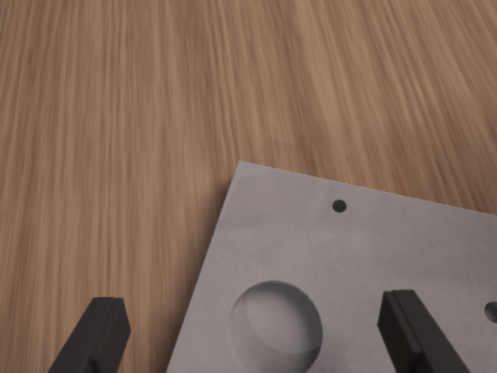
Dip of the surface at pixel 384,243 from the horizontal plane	0°
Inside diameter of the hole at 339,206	0.2 inches
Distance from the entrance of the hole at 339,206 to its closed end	0.2 inches
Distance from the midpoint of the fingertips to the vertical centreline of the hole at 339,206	2.0 inches
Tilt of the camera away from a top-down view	24°
